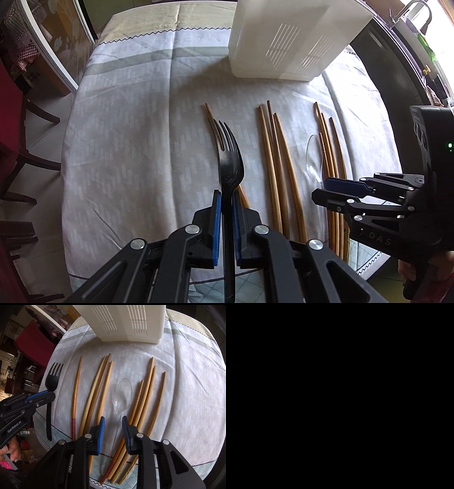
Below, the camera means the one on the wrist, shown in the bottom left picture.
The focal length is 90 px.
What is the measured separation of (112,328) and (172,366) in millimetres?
126

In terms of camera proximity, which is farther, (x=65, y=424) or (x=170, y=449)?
(x=65, y=424)

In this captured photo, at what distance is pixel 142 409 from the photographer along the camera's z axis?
0.123 meters

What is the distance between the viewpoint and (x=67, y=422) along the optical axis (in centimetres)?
16.8

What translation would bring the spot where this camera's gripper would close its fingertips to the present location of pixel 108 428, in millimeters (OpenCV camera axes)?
(-8, 13, 9)

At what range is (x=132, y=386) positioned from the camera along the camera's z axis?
0.135m

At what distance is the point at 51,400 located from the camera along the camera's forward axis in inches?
4.91

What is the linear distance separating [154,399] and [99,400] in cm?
9.0

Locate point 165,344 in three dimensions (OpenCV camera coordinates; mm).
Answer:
(105, -108, 124)

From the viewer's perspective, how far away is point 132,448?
6.2 cm

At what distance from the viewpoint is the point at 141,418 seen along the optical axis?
0.396 feet

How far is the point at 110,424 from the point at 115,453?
5.2cm

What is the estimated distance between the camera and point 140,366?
135 millimetres

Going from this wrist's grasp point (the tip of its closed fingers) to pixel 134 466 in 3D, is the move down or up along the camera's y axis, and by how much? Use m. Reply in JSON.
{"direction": "down", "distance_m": 0.081}

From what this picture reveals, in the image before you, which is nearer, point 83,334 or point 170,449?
point 170,449

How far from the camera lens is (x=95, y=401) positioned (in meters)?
0.151

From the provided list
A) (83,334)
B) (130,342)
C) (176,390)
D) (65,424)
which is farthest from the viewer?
(83,334)

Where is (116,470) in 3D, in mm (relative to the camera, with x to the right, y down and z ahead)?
(7, 131, 118)

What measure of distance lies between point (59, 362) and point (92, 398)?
0.177 metres

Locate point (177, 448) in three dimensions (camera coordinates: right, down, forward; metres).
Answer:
(0.106, 0.082, 0.094)

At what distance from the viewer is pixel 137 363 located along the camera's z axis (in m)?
0.137

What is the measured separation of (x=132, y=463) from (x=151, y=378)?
14.4cm

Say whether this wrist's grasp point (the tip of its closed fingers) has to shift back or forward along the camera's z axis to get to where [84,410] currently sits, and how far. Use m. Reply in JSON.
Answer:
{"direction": "forward", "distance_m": 0.029}

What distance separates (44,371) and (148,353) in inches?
42.70

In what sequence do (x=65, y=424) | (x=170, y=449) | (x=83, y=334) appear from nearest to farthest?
1. (x=170, y=449)
2. (x=65, y=424)
3. (x=83, y=334)

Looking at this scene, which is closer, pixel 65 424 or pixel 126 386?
pixel 126 386

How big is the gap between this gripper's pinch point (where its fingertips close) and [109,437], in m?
0.030
